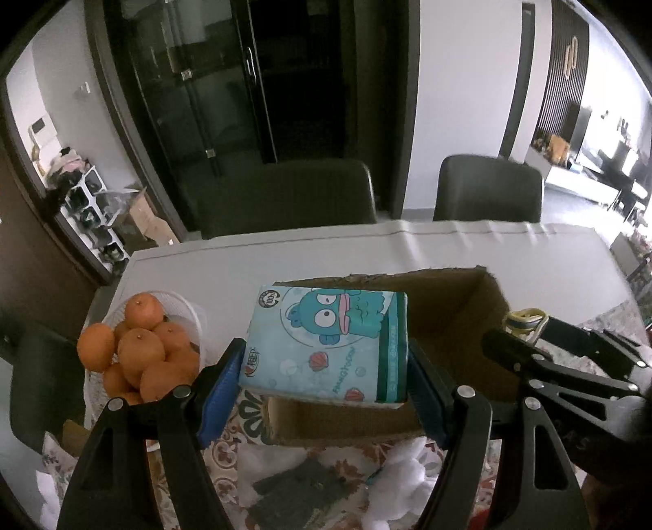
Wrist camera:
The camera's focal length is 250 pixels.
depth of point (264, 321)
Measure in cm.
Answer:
10.8 cm
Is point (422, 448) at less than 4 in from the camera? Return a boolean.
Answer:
false
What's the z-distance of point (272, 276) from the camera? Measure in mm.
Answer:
431 mm
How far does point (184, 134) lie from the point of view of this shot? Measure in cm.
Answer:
107.8 cm
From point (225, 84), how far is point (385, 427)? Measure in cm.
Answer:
140.4 cm
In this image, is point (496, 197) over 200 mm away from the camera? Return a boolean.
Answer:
true
